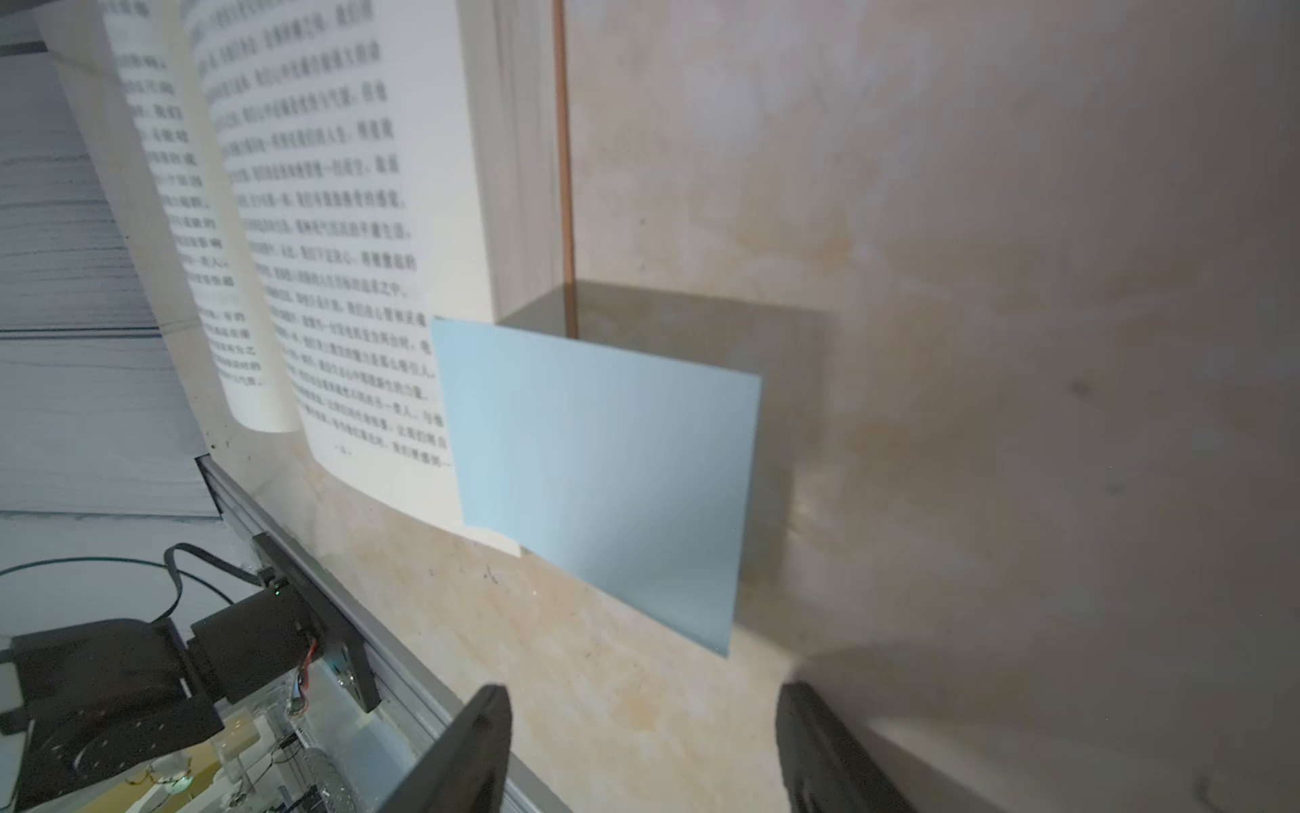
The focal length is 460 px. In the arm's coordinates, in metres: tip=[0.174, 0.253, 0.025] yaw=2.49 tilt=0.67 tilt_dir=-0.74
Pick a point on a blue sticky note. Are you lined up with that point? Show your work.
Blue sticky note: at (598, 480)
Spot straight below the gripper: (699, 649)
Offset right in the picture ≈ -0.014 m
Offset up in the picture ≈ 0.042 m
Picture right, in the arm's axes = (cos(yaw), sin(yaw)) = (cos(2.49), sin(2.49)) = (-0.795, 0.606)
Picture up, in the arm's axes = (-sin(yaw), cos(yaw)) = (-0.606, -0.795)
Move = offset right × picture right + offset up × picture up = -0.014 × (-0.795, 0.606) + 0.042 × (-0.606, -0.795) = (-0.014, -0.042) m
Goal = tip + move = (0.174, 0.253) + (-0.014, -0.042) = (0.160, 0.211) m
Distance to move = √((-0.014)² + (-0.042)²) = 0.044 m
Lined up (within 0.02 m)? 0.044 ≥ 0.02, so no
